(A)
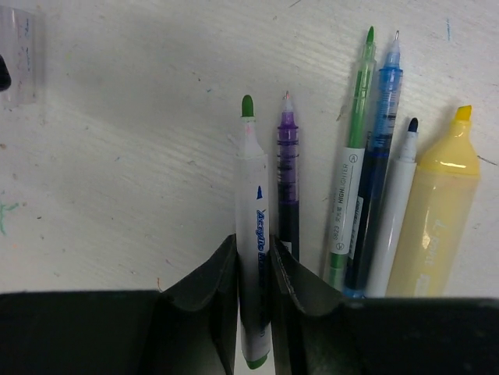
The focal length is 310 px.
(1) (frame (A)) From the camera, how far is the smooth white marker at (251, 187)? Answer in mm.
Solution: 110 millimetres
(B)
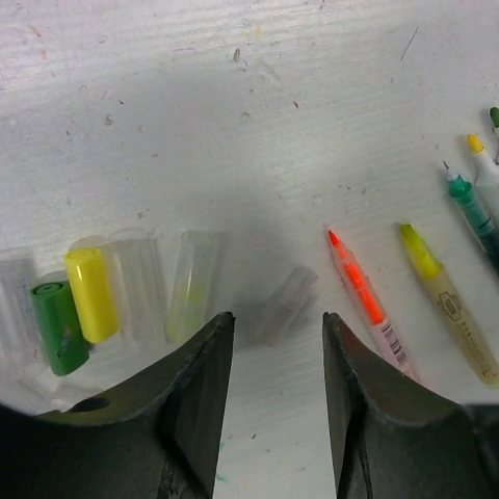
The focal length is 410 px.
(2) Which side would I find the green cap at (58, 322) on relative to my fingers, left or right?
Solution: Left
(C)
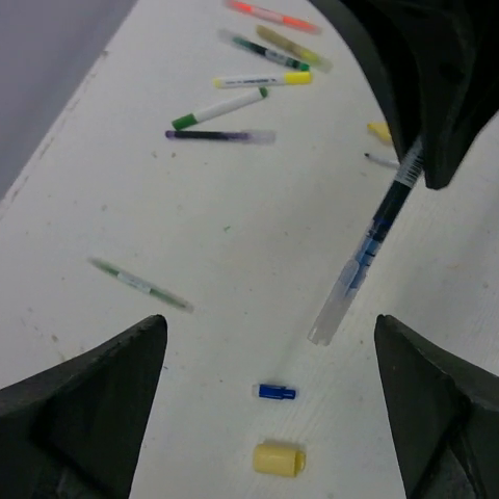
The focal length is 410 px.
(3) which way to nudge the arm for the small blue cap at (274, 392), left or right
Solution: Left
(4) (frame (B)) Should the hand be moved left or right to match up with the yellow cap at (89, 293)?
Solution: Left
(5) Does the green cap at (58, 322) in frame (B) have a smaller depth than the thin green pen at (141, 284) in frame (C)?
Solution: Yes
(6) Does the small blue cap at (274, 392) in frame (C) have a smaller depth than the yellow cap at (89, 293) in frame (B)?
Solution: No
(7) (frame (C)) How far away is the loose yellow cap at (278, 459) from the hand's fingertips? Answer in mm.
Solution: 258 millimetres
